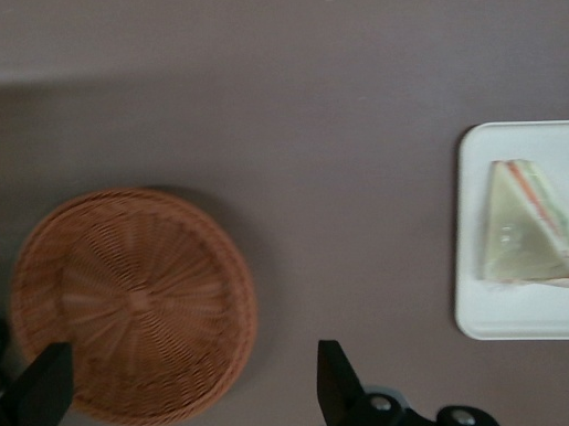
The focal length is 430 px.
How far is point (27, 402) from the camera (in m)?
0.110
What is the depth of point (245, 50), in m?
0.523
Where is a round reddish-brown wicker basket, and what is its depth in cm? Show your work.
Location: (132, 302)
Endpoints: (46, 217), (222, 393)
Size in the image = √((222 − 46)² + (393 − 217)²) = 249 px
Physical size ≈ 29.2 cm
Distance = focal length × physical size / size in the image = 430 × 29.2 / 249 = 50.4 cm
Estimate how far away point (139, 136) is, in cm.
53.8
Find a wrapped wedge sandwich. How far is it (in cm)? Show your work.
Location: (534, 224)
Endpoints: (540, 282), (542, 174)
Size in the image = √((542 − 540)² + (282 − 174)²) = 108 px
Physical size ≈ 13.3 cm
Distance = focal length × physical size / size in the image = 430 × 13.3 / 108 = 53.0 cm
